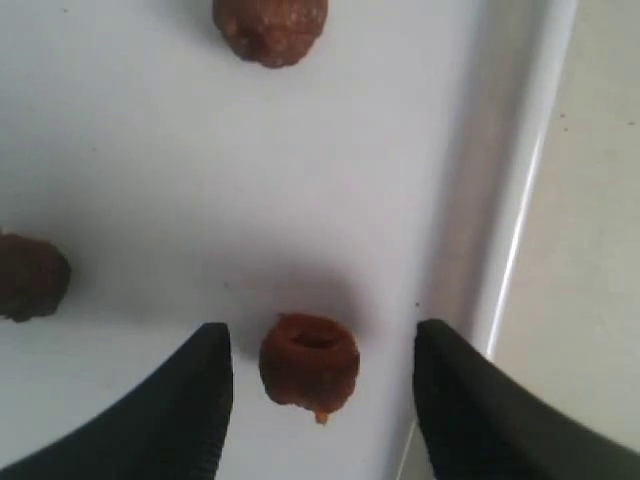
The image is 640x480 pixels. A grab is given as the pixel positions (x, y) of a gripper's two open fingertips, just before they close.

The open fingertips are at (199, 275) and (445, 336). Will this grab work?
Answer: No

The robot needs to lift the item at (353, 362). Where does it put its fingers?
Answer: [[226, 337], [396, 371]]

